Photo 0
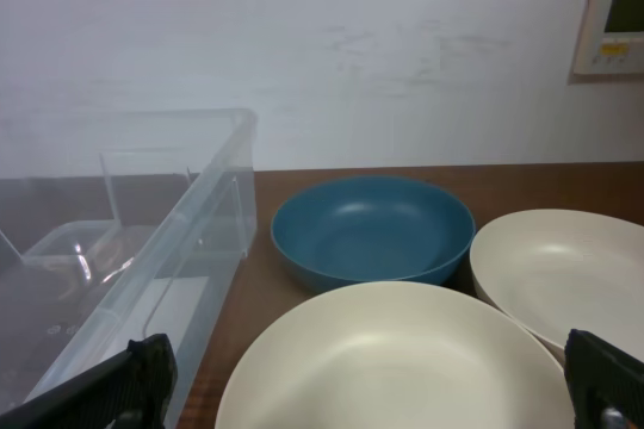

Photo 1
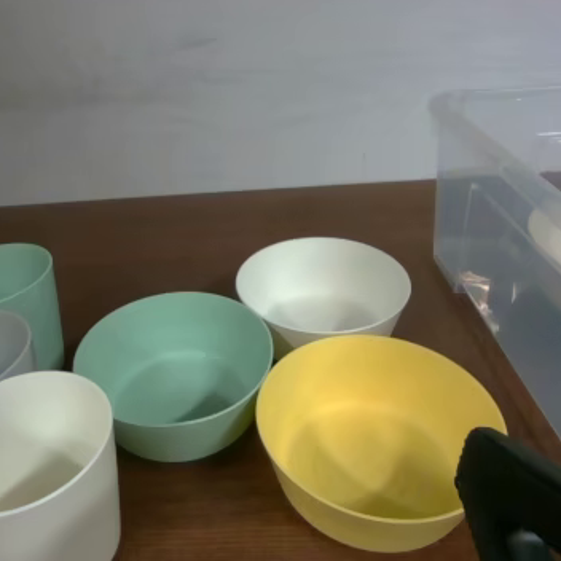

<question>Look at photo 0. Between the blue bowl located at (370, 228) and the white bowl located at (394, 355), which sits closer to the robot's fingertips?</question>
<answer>white bowl</answer>
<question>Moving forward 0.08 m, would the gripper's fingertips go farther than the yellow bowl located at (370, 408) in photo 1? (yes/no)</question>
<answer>No.</answer>
